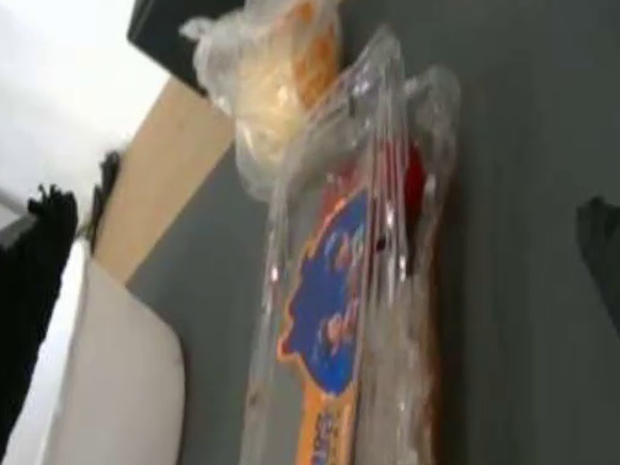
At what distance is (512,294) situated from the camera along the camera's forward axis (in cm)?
22.5

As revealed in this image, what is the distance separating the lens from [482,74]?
276 millimetres

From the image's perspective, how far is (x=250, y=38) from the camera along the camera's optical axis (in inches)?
13.94

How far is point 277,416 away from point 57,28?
0.693 meters

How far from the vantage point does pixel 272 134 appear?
0.352 metres

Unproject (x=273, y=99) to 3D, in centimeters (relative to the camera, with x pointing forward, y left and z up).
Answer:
(34.7, 2.1, 5.8)

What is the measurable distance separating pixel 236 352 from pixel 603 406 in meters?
0.238

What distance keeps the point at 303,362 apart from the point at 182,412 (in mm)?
194

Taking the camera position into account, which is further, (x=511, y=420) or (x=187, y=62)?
(x=187, y=62)

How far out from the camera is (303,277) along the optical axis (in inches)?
10.57

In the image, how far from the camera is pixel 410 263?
24.3 cm

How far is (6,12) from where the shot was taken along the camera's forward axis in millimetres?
784

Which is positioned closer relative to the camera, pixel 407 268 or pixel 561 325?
pixel 561 325

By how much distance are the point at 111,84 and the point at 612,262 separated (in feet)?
2.732

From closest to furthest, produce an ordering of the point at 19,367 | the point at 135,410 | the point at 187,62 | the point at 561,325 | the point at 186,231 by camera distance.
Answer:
the point at 19,367, the point at 561,325, the point at 135,410, the point at 186,231, the point at 187,62

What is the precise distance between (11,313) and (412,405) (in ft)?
0.512

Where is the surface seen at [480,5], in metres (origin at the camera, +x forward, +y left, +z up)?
(0.292, -0.082, 0.082)

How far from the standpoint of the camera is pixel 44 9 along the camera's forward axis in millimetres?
777

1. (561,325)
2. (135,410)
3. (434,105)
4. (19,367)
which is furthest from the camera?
(135,410)

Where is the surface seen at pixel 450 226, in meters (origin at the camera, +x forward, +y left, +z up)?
(0.261, -0.060, 0.002)

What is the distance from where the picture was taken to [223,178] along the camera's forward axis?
19.82 inches

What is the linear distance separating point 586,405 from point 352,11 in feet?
0.874

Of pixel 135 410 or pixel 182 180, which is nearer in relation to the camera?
pixel 135 410
